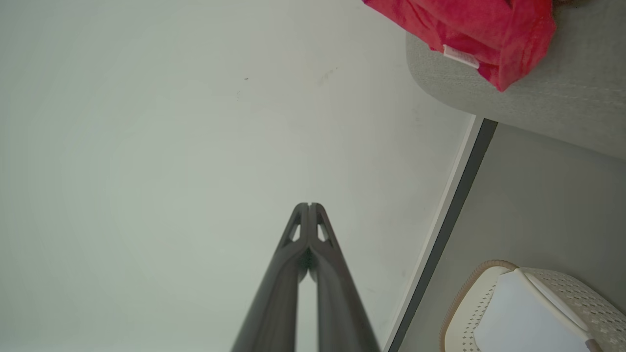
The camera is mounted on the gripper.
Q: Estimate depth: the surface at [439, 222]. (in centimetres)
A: I'd say 68.1 cm.
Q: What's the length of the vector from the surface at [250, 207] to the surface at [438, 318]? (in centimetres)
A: Best guess: 68.0 cm.
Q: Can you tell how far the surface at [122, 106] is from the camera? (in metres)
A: Roughly 0.509 m.
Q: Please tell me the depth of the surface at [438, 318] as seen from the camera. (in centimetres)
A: Depth: 74.4 cm.
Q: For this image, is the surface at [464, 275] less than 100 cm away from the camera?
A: Yes.
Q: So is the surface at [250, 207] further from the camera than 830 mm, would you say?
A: No.
